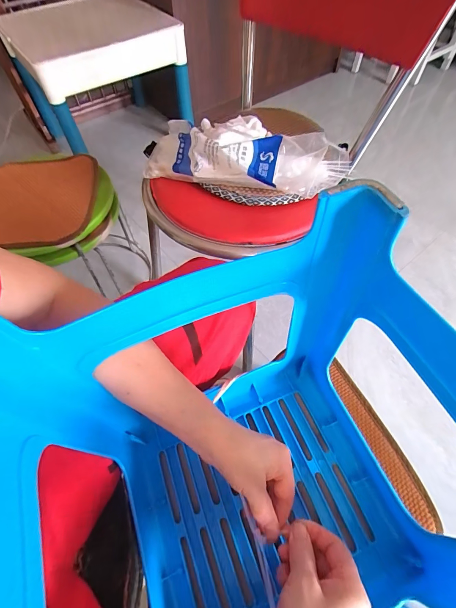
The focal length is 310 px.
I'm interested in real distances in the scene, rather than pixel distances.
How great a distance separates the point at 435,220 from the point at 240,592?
3.638 ft

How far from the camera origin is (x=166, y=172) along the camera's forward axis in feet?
1.854

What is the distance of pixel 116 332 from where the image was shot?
268mm

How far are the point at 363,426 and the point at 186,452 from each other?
0.258 meters

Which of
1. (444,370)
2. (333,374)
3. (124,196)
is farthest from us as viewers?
(124,196)

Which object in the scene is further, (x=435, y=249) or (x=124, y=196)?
(x=124, y=196)

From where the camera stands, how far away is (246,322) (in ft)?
1.323

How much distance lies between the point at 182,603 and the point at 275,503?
158mm

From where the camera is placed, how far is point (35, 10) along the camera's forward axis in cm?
111.0

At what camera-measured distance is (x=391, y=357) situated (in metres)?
0.784

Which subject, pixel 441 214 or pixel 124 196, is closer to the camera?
pixel 441 214

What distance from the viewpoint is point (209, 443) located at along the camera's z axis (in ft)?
0.997

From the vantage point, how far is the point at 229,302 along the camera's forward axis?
29.6 centimetres

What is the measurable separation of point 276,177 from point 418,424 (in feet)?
2.063

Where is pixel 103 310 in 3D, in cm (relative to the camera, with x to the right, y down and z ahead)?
(-9.8, 0.5, 24.6)

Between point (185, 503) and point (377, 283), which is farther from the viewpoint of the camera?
point (185, 503)

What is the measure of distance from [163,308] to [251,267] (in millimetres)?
85

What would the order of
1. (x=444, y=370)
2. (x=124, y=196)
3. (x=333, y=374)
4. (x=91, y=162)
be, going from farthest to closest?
(x=124, y=196) → (x=91, y=162) → (x=333, y=374) → (x=444, y=370)

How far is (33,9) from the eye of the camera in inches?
43.21

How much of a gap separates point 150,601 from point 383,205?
17.02 inches

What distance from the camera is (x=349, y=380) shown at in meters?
0.479

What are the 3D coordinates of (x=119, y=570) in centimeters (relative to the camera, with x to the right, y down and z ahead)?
(-12.9, 31.4, 37.5)

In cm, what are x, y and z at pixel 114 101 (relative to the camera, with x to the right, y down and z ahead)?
(-54.0, -95.8, 145.8)
